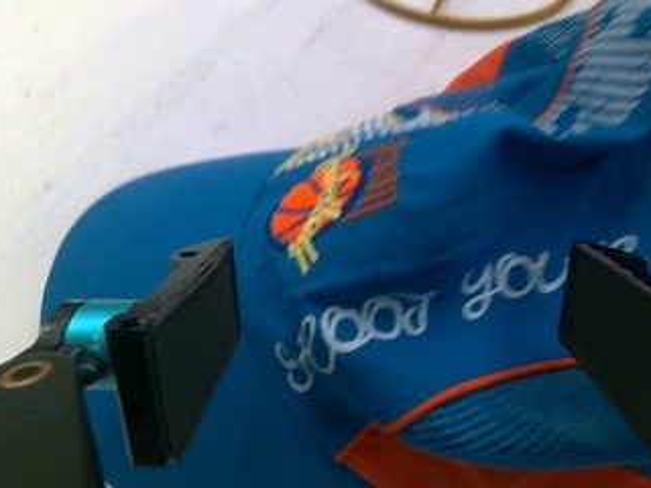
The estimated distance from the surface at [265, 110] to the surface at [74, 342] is 175 millimeters.
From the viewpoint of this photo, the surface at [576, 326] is 85 millimeters away.
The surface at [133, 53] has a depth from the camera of 258 millimeters.
